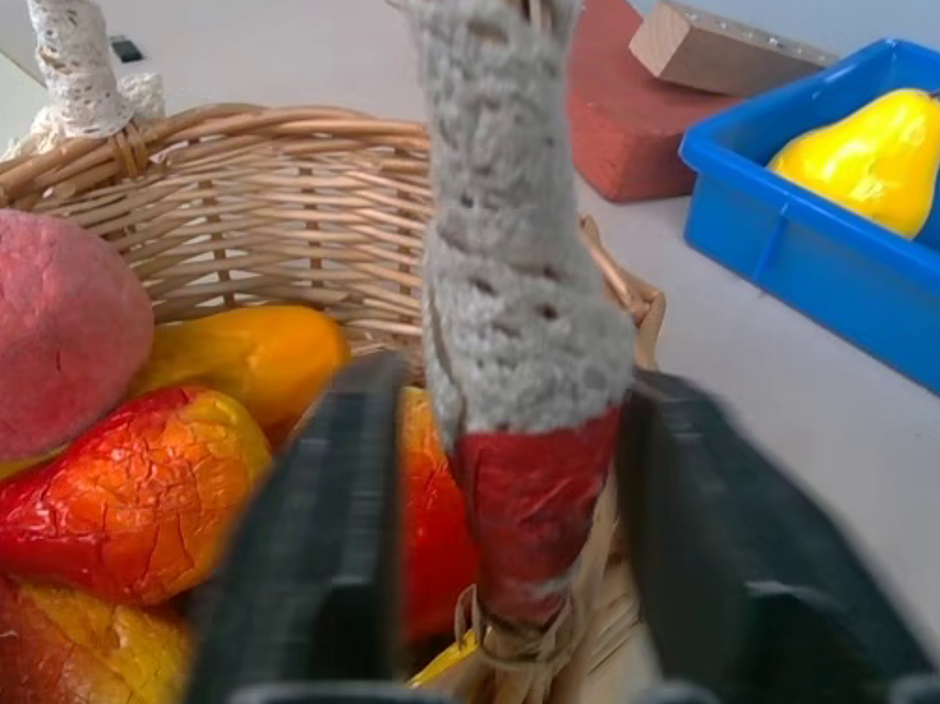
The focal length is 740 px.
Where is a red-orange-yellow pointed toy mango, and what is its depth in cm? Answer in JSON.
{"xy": [115, 498], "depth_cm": 15.4}
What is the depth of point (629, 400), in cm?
8.8
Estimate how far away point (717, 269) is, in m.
0.354
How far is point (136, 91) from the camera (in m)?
0.211
